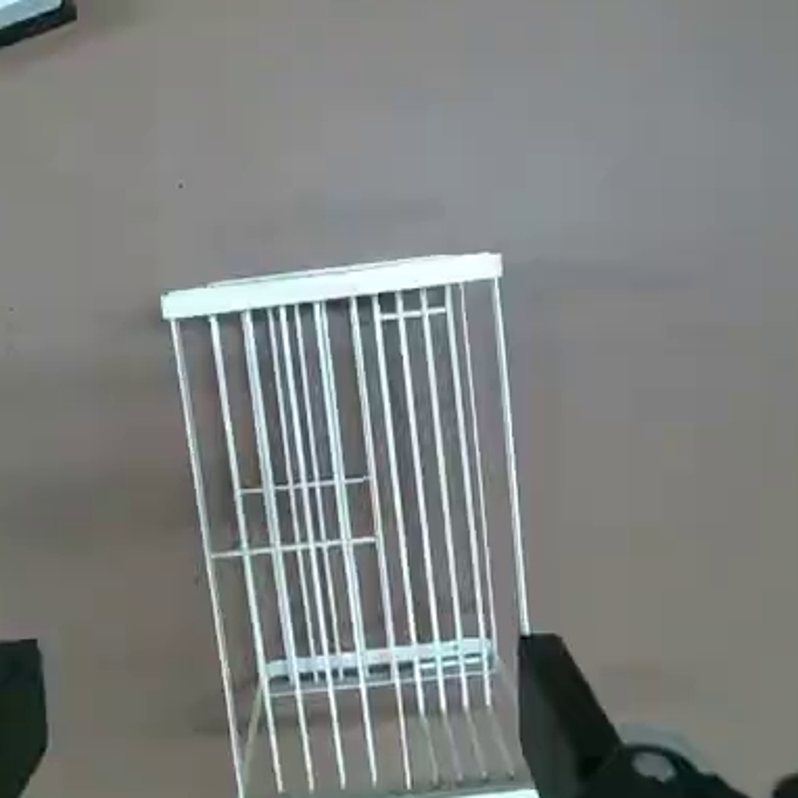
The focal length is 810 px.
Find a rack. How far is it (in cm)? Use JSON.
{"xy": [349, 546], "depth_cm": 60.0}
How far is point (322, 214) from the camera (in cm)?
58.5
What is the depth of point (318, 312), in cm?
58.2
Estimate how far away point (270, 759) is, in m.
0.629
